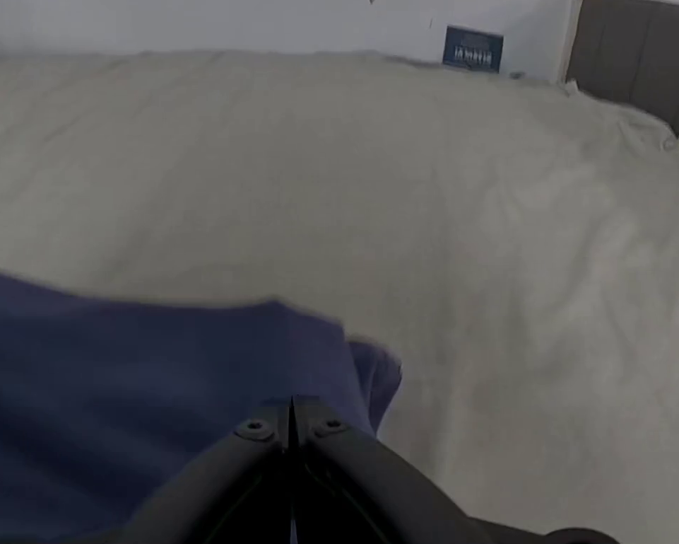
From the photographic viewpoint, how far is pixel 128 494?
128mm

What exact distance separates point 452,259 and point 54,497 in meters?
0.27

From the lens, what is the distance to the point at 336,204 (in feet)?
1.04

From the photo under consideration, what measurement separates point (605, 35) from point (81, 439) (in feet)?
3.77

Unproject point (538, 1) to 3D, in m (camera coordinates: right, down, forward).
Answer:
(0.600, -0.747, 0.892)

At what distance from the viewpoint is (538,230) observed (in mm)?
319

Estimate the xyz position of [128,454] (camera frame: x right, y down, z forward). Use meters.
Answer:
(-0.083, 0.077, 0.139)

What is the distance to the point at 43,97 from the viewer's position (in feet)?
1.57

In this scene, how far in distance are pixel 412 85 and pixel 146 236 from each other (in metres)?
0.56

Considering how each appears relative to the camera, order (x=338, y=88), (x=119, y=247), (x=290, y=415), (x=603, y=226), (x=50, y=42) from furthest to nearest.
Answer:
1. (x=50, y=42)
2. (x=338, y=88)
3. (x=603, y=226)
4. (x=119, y=247)
5. (x=290, y=415)

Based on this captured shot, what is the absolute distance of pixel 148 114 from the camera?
0.43 meters

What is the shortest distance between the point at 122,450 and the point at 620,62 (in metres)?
1.06

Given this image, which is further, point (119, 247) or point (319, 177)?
point (319, 177)

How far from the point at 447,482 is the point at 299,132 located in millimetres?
370

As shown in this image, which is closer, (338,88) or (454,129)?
(454,129)

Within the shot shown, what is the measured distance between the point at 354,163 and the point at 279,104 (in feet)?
0.62

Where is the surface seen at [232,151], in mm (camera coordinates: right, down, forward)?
(-103, -116, 369)

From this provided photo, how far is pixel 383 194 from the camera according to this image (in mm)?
336

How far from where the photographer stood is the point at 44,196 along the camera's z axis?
0.28 m

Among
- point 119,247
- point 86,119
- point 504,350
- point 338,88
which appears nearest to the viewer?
point 504,350

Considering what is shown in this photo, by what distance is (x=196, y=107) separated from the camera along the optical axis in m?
0.47

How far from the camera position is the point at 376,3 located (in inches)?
36.12

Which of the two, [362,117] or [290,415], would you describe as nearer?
[290,415]
